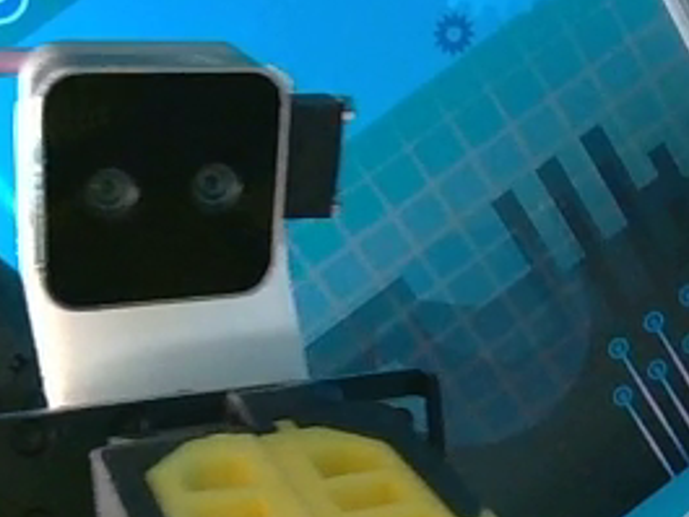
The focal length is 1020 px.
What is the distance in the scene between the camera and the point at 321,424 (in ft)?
0.56

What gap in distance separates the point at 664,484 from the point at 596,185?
27.9cm

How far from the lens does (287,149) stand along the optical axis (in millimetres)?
185

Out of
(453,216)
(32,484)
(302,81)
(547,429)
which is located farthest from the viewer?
(547,429)

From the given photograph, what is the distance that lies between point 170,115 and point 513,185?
2.089 ft

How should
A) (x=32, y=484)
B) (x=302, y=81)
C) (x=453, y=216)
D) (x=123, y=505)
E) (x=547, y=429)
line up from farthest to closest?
(x=547, y=429), (x=453, y=216), (x=302, y=81), (x=32, y=484), (x=123, y=505)

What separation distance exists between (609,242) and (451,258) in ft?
0.44

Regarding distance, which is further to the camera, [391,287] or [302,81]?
[391,287]

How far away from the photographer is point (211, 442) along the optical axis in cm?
16.1

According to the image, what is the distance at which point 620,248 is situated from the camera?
826mm

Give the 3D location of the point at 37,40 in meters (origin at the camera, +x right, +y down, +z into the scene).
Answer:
(-0.207, -0.147, 0.681)

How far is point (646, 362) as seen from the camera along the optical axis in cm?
85.7

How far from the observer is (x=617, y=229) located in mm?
822

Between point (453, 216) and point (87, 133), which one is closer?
point (87, 133)

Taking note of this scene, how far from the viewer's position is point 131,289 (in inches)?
7.28

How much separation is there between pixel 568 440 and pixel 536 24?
1.120 ft

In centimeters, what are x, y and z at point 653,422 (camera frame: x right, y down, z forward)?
(26.3, 14.0, 87.3)

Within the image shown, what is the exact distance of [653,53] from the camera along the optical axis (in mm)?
794

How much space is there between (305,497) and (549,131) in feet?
2.22

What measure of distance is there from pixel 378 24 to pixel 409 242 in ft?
0.54

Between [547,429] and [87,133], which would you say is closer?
[87,133]

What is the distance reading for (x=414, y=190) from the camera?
0.77 m

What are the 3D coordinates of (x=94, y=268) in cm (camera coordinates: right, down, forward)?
(-4.5, 0.2, 18.2)
